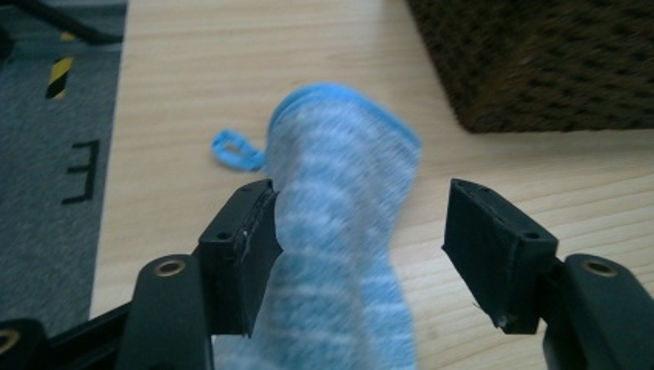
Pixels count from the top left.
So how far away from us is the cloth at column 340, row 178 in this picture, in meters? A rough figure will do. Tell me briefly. 0.13m, roughly.
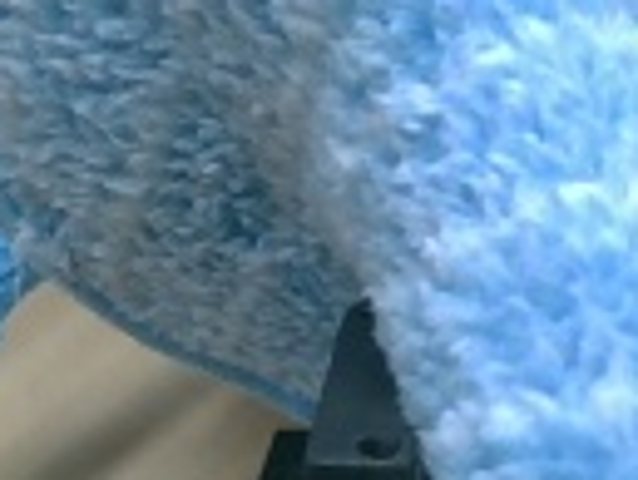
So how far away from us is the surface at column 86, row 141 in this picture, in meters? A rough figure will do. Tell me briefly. 0.10m, roughly.
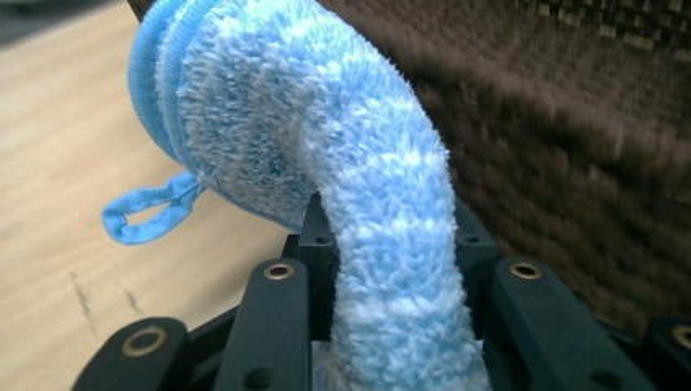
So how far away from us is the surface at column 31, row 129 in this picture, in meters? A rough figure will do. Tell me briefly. 0.26m, roughly.
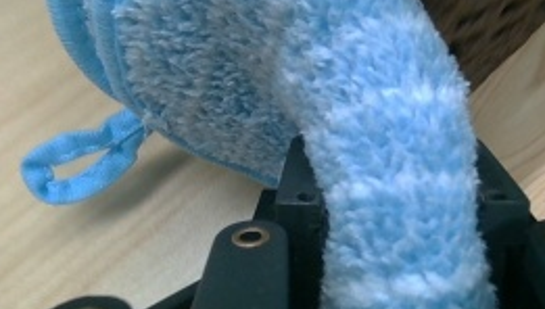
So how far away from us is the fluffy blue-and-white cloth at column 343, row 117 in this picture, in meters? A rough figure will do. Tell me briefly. 0.07m, roughly.
